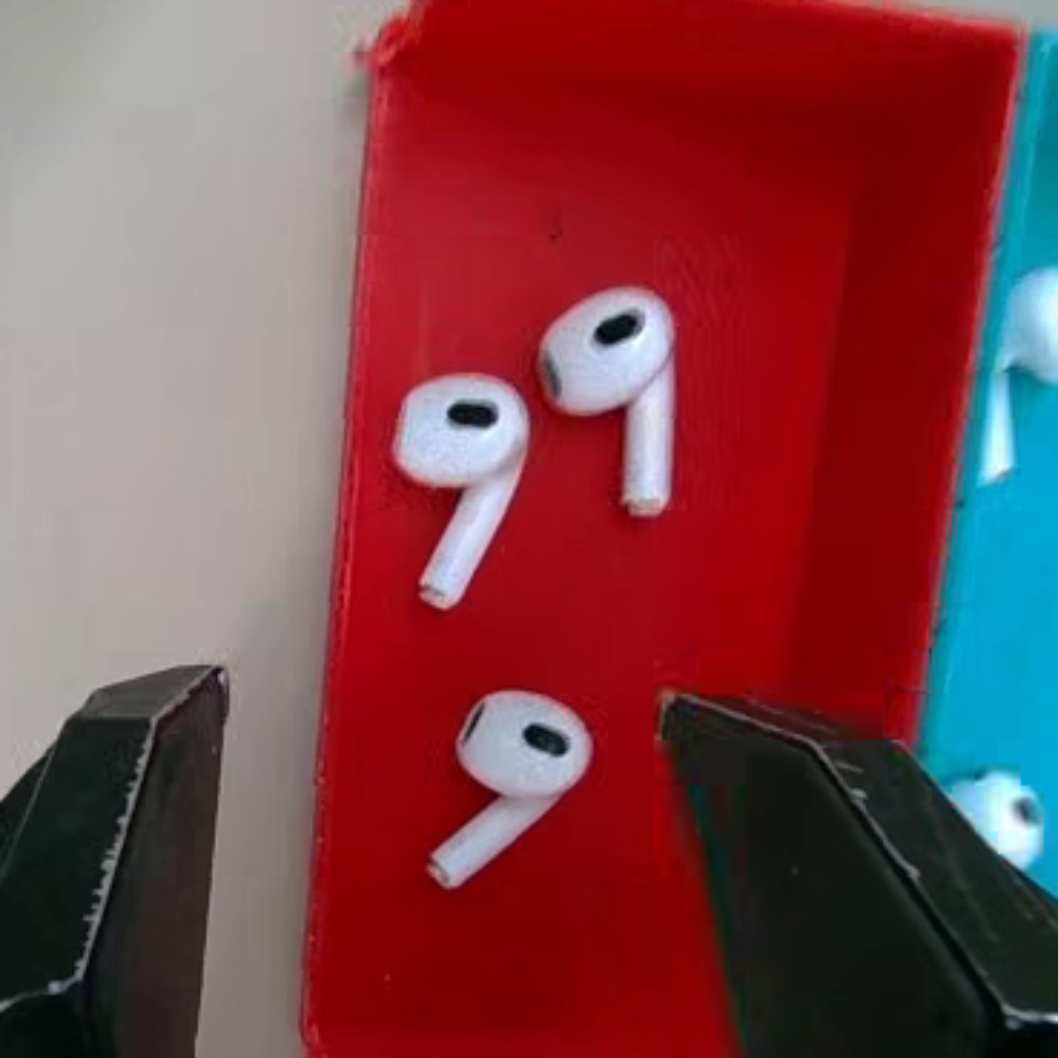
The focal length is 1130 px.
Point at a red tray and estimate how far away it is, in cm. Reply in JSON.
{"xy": [815, 477], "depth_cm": 17.4}
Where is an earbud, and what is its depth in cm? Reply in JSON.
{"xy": [523, 746], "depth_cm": 16.3}
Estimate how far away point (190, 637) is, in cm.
16.8
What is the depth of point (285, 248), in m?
0.162
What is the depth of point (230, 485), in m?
0.166
